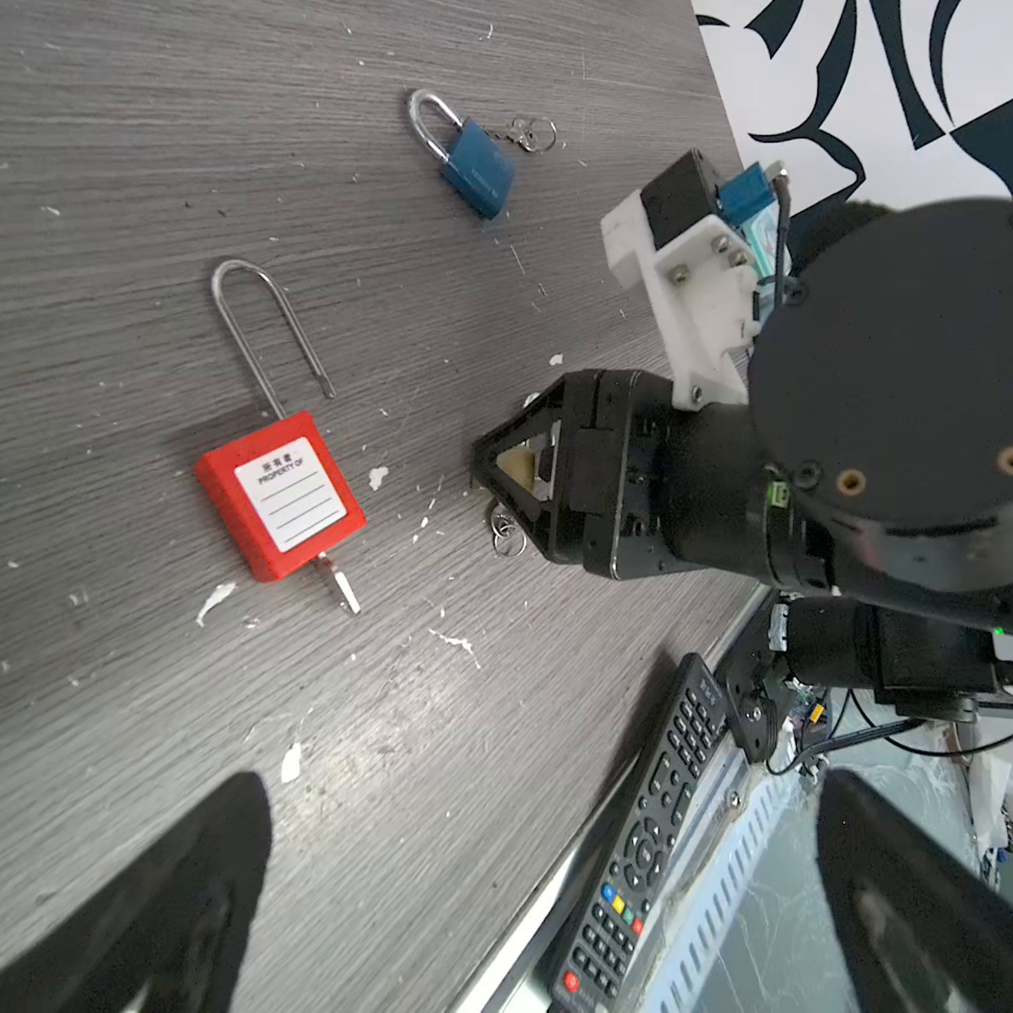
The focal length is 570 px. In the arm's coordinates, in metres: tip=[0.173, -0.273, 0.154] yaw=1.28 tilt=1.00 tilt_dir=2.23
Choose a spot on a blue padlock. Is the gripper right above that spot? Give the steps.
Blue padlock: at (479, 170)
Where the gripper would land: (252, 739)
Offset right in the image ≈ 0.071 m
Offset up in the image ≈ 0.254 m
Image right, in the arm's axes = (cos(yaw), sin(yaw)) = (cos(1.28), sin(1.28)) = (0.287, 0.958)
Image up, in the arm's axes = (-sin(yaw), cos(yaw)) = (-0.958, 0.287)
Move = offset right × image right + offset up × image up = 0.071 × (0.287, 0.958) + 0.254 × (-0.958, 0.287) = (-0.223, 0.141) m
Goal = tip + move = (0.173, -0.273) + (-0.223, 0.141) = (-0.050, -0.132) m
Length of the move = √((-0.223)² + 0.141²) = 0.264 m
Lined up (within 0.02 m)? 0.264 ≥ 0.02, so no
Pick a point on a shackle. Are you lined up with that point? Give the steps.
Shackle: at (231, 265)
Where the gripper would land: (252, 739)
Offset right in the image ≈ -0.031 m
Offset up in the image ≈ 0.157 m
Image right, in the arm's axes = (cos(yaw), sin(yaw)) = (cos(1.28), sin(1.28)) = (0.287, 0.958)
Image up, in the arm's axes = (-sin(yaw), cos(yaw)) = (-0.958, 0.287)
Move = offset right × image right + offset up × image up = -0.031 × (0.287, 0.958) + 0.157 × (-0.958, 0.287) = (-0.159, 0.015) m
Goal = tip + move = (0.173, -0.273) + (-0.159, 0.015) = (0.014, -0.258) m
Length of the move = √((-0.159)² + 0.015²) = 0.160 m
Lined up (within 0.02 m)? 0.160 ≥ 0.02, so no
